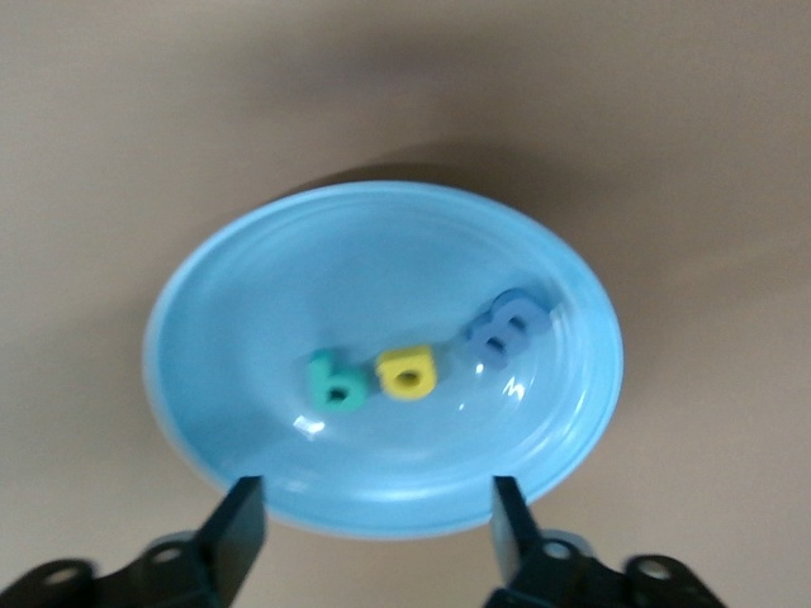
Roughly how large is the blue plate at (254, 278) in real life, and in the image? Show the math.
True size ≈ 19.0 cm
Opposite edges: (143, 360), (622, 360)
Apparent size = 622 - 143 = 479 px
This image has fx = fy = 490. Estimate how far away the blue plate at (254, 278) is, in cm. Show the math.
Distance from the camera = focal length * true size / apparent size = 490 * 19.0 / 479 = 19.4 cm
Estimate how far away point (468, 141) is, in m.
0.175
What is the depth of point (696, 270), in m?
0.207
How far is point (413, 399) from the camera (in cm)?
23.4
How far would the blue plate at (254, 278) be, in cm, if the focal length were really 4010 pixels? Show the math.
Distance from the camera = focal length * true size / apparent size = 4010 * 19.0 / 479 = 159.1 cm
